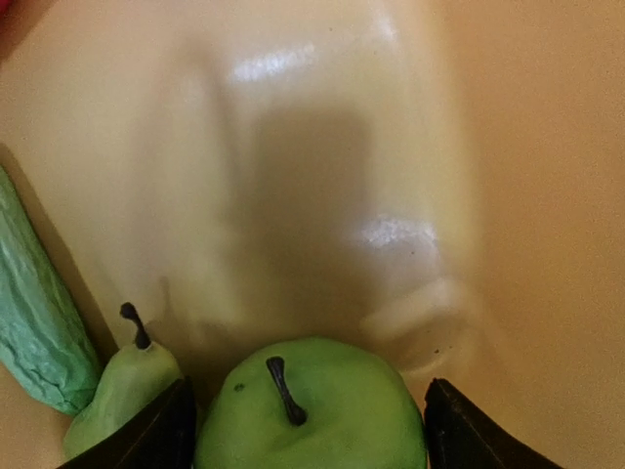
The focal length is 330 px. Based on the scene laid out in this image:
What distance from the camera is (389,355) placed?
13.3 cm

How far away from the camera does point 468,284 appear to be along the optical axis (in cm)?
11.7

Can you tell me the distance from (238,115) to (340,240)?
53 millimetres

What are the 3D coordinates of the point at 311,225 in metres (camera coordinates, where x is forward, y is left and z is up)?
(0.110, -0.001, 0.002)

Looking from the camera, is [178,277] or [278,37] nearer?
[278,37]

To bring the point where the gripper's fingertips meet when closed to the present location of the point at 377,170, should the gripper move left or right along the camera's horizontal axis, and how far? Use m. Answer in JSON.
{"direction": "right", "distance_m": 0.022}

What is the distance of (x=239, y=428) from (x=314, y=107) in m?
0.10

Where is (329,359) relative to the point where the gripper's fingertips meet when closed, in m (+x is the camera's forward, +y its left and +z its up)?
(0.002, -0.006, 0.013)

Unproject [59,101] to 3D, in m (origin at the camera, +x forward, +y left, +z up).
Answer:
(0.087, 0.087, 0.045)

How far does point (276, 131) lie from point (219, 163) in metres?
0.02

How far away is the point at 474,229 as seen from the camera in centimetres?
10.6

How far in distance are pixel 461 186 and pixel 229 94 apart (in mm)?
80

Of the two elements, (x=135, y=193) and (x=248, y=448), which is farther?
(x=135, y=193)

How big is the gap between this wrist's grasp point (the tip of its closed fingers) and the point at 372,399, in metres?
0.02

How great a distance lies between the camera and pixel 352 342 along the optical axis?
0.420ft

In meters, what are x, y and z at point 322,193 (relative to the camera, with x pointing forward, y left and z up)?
(0.107, -0.004, 0.012)

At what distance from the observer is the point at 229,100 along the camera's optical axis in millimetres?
94

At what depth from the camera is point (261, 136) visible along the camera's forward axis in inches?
3.91

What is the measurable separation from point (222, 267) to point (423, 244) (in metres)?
0.07

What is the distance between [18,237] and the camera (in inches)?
3.18

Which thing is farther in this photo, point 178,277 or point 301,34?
point 178,277

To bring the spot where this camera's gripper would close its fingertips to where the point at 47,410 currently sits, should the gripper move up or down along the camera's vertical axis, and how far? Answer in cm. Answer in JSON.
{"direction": "down", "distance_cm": 2.4}

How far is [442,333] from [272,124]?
10.6 centimetres

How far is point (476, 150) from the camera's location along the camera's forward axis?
0.309ft

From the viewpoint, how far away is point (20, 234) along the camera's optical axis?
82mm
